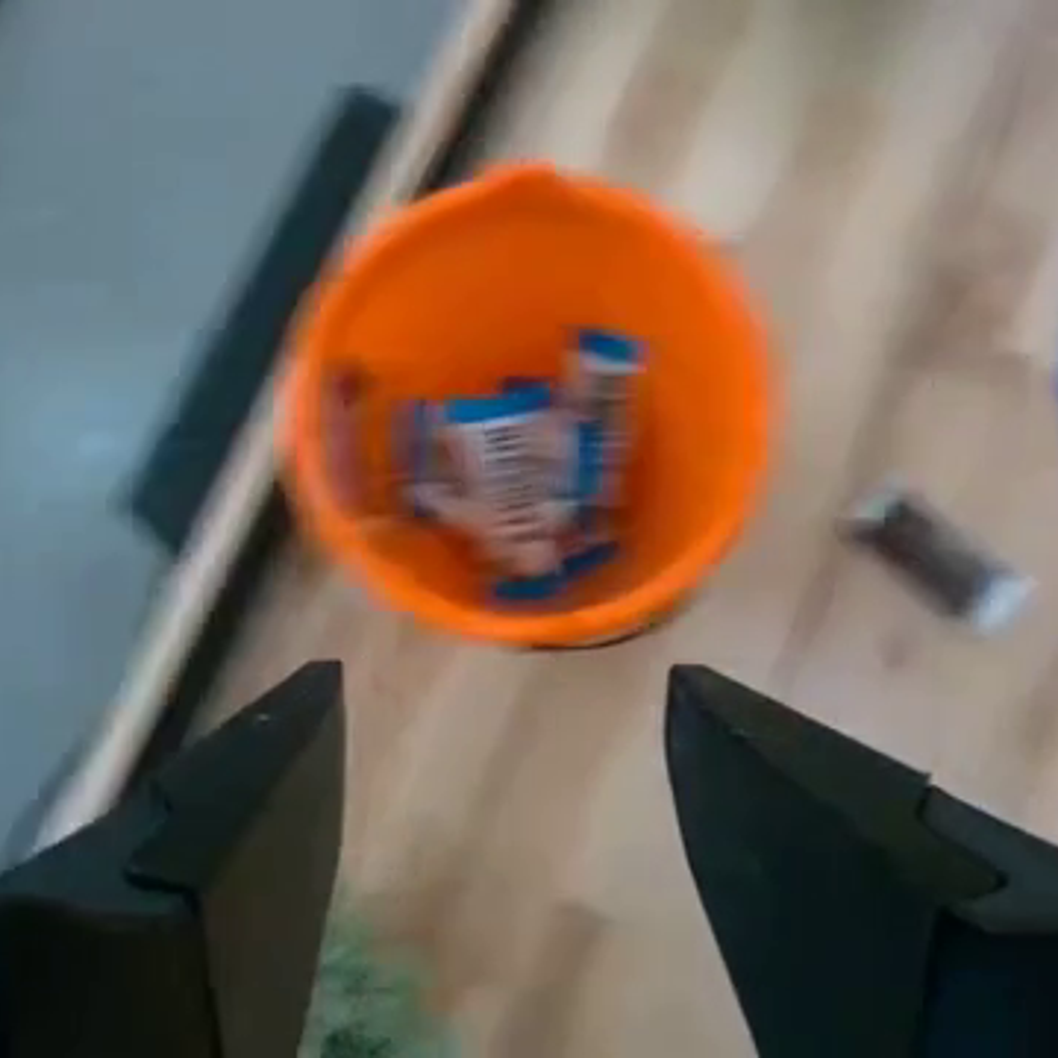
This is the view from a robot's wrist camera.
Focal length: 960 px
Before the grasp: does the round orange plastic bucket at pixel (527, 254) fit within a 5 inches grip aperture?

no

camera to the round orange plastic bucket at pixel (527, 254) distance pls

375 millimetres

